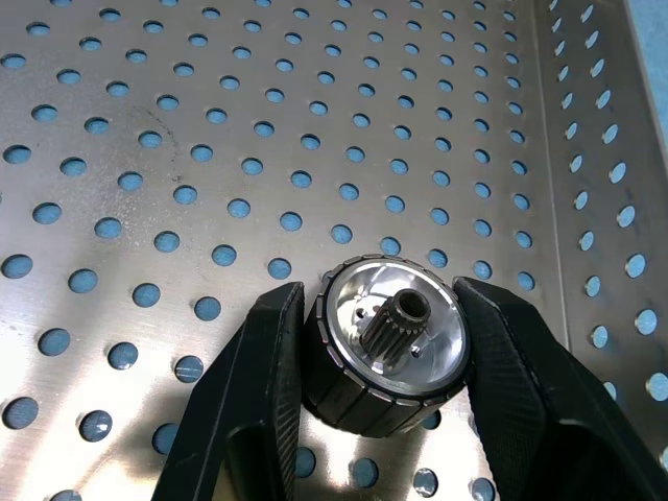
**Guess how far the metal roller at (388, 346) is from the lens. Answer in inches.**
3.3

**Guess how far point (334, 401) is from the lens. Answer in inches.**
3.6

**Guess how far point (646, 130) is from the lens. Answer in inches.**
5.1

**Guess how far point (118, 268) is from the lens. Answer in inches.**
4.4

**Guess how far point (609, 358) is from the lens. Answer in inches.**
4.8

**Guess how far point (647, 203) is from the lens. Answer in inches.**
4.8

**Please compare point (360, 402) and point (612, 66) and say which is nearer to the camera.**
point (360, 402)

